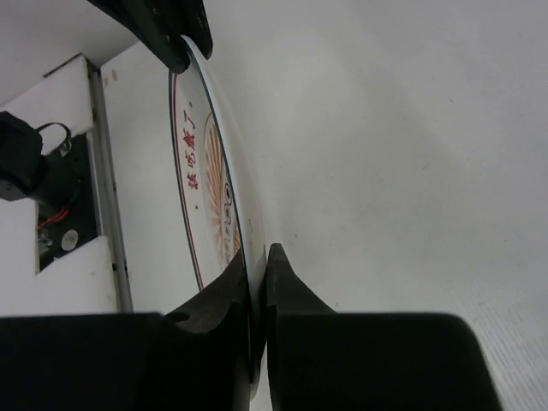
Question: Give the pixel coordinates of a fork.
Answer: I can't find the fork in this picture.

